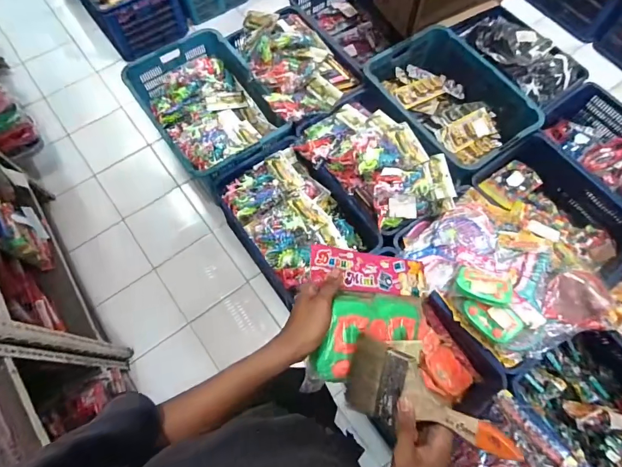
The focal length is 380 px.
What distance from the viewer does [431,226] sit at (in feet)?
4.772

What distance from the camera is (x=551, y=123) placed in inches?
75.70

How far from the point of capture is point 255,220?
4.921 feet

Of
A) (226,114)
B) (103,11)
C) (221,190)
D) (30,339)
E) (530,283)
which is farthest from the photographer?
(103,11)

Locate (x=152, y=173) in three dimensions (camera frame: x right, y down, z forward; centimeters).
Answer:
(-80.4, -30.6, 194.5)

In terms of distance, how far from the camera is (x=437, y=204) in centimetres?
148.9

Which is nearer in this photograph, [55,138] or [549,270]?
[549,270]

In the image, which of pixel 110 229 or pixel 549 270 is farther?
pixel 110 229

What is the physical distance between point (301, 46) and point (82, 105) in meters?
1.350

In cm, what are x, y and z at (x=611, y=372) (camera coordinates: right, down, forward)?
(109.7, 50.9, 139.9)

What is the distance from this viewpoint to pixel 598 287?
135.7 centimetres

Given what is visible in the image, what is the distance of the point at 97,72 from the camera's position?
223.3 cm

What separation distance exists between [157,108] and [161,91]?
0.082 metres

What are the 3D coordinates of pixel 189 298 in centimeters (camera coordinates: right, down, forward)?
(-54.3, 28.9, 171.4)

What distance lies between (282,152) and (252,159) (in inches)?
6.41

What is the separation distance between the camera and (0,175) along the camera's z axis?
143.2 cm

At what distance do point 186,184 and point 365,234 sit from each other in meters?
1.010

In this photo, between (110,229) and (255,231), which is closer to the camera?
(255,231)

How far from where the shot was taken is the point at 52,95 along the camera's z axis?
2.174 metres

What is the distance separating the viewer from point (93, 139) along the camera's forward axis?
2.029 m

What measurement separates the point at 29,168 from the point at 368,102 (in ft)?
5.505

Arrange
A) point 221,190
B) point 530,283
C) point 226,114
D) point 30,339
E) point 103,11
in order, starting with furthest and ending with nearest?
1. point 103,11
2. point 226,114
3. point 221,190
4. point 530,283
5. point 30,339

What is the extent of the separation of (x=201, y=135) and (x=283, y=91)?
0.403m
